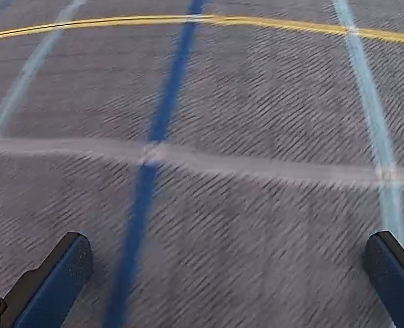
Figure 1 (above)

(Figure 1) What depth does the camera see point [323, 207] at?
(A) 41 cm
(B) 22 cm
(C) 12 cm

C

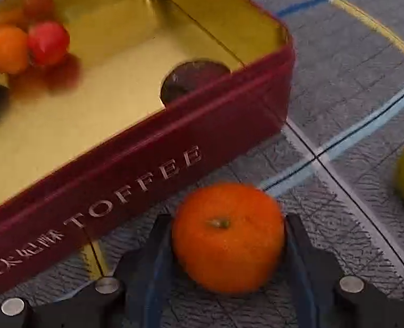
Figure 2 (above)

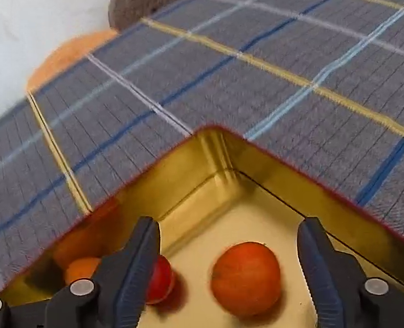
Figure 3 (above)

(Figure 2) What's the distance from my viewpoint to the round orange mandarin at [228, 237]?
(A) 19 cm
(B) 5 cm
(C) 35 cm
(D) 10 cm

D

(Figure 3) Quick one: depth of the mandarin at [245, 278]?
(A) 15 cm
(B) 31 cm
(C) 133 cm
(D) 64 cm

A

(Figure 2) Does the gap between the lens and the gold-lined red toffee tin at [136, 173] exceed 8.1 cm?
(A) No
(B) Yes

B

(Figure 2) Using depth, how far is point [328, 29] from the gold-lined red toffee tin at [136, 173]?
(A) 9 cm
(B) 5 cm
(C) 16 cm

C

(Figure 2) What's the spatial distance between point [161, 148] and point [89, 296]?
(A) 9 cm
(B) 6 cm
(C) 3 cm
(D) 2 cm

B

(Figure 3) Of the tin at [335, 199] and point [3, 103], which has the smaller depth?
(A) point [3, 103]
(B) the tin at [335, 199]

B

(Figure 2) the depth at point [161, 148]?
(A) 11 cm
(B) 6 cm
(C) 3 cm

A

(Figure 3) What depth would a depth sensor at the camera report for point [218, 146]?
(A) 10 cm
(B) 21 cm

B

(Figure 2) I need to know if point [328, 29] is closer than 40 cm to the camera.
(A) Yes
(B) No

A

